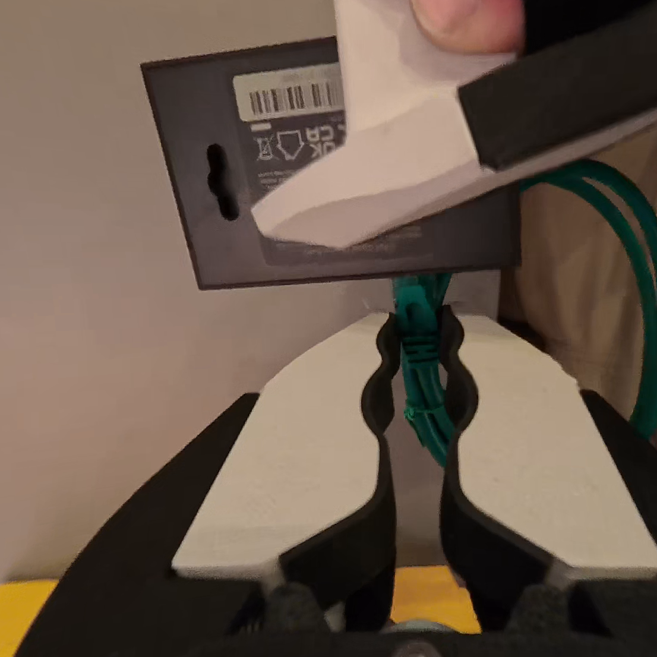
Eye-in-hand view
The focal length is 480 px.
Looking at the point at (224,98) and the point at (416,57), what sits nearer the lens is the point at (416,57).
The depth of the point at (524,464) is 7.1 cm.
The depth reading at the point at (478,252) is 10.7 cm.
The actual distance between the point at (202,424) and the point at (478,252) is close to 22.4 cm.
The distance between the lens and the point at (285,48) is 11.0 cm.
